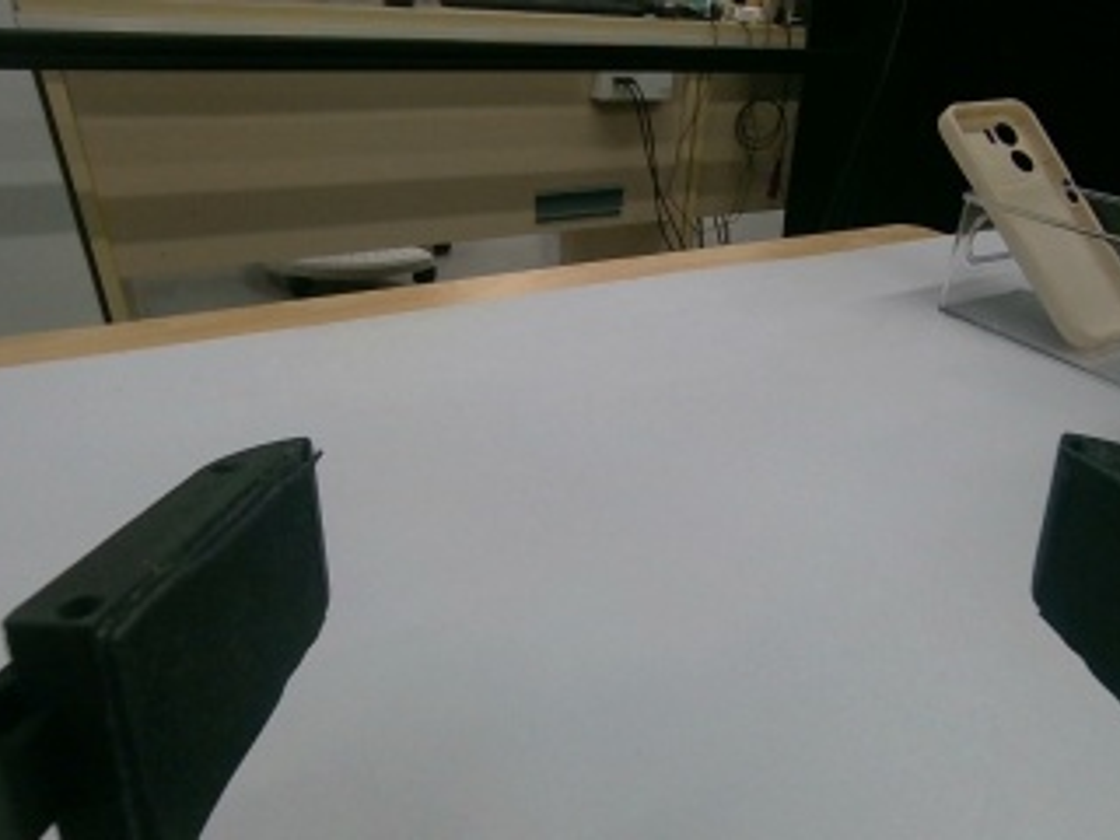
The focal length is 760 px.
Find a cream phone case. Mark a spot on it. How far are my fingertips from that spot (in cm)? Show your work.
Where the fingertips would meet: at (661, 470), depth ~ 11.4 cm
Cream phone case: at (995, 134), depth ~ 49.6 cm
Ahead = object depth - fingertip depth = 49.6 - 11.4 = 38.2 cm
Right of the fingertips ~ 25.3 cm
Down from the fingertips ~ -19.5 cm
Straight-line distance = sqrt(ahead**2 + right**2 + down**2) = sqrt(38.2**2 + 25.3**2 + (-19.5)**2) = 49.8 cm
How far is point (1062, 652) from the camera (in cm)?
22.8
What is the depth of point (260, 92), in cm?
124.9
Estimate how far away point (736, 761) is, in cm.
19.0
